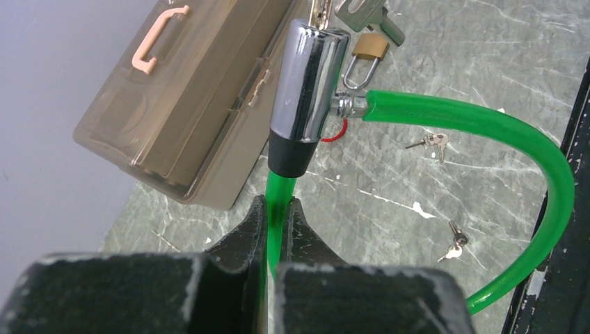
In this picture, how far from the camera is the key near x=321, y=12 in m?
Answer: 0.093 m
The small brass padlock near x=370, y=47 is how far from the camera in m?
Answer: 0.529 m
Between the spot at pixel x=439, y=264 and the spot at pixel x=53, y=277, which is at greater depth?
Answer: the spot at pixel x=439, y=264
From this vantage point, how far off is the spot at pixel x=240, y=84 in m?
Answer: 0.481 m
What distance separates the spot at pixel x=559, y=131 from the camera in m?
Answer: 0.373 m
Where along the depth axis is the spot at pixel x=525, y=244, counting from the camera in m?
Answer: 0.346 m
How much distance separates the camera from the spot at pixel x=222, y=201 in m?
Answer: 0.512 m
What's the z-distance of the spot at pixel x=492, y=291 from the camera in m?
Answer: 0.226 m
